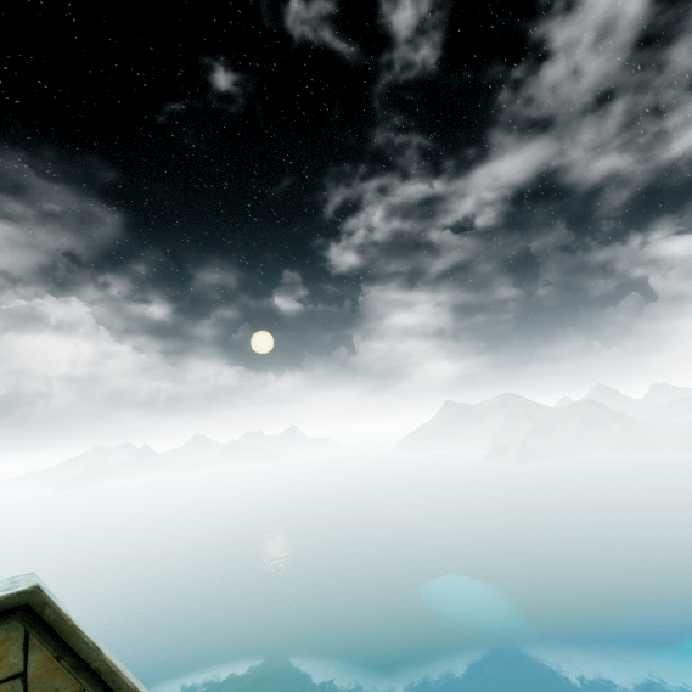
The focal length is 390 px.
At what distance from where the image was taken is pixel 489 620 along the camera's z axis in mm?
76208

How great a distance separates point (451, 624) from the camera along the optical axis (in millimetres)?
77854

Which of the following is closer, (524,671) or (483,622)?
(524,671)

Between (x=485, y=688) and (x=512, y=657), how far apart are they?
24.1 feet

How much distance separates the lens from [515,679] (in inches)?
2602

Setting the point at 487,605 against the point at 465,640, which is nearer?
the point at 465,640

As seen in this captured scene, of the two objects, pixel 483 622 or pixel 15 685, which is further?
pixel 483 622

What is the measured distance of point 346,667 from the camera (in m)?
75.3

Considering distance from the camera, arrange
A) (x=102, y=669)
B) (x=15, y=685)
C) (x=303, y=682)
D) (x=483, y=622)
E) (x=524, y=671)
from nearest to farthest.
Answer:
1. (x=15, y=685)
2. (x=102, y=669)
3. (x=524, y=671)
4. (x=303, y=682)
5. (x=483, y=622)

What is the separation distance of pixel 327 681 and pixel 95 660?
3553 inches

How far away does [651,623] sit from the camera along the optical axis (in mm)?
76101

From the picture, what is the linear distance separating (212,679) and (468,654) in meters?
48.1

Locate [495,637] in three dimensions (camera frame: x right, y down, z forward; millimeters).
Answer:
(27530, 54711, 73269)

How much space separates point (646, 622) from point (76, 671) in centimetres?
10656

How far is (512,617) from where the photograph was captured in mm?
76992

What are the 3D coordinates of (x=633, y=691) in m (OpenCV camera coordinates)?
(40.86, 49.78, 57.06)

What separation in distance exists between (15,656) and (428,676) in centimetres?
8929

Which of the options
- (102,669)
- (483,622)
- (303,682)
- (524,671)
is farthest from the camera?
(483,622)

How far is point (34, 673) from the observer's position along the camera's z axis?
4411 mm

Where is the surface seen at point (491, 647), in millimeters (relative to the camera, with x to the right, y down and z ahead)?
(26364, 55496, 71916)

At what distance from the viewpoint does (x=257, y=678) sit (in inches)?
2811

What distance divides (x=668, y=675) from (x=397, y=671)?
1647 inches

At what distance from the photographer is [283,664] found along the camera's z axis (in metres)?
76.3
